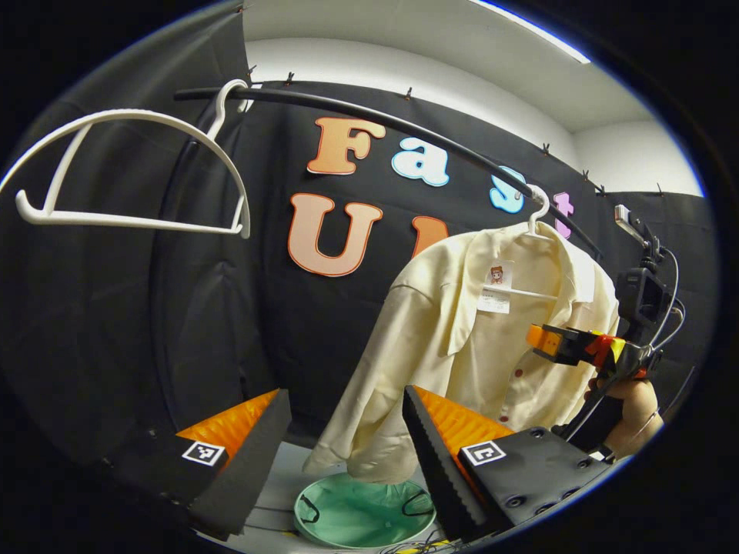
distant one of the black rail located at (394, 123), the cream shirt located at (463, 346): the cream shirt
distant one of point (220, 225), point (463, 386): point (220, 225)
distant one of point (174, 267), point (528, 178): point (528, 178)
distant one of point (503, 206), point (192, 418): point (503, 206)
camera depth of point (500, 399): 0.329m
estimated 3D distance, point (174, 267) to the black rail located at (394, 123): 0.741m
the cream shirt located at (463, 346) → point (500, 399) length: 0.139m
